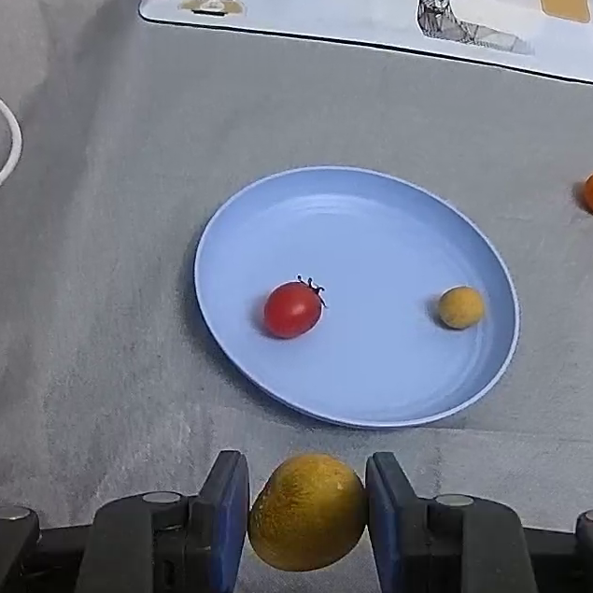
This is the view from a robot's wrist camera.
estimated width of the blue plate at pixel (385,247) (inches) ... 8
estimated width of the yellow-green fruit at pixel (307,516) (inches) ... 1
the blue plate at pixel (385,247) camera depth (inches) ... 18
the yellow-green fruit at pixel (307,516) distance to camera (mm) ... 134
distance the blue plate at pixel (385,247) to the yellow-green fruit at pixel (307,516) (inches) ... 13
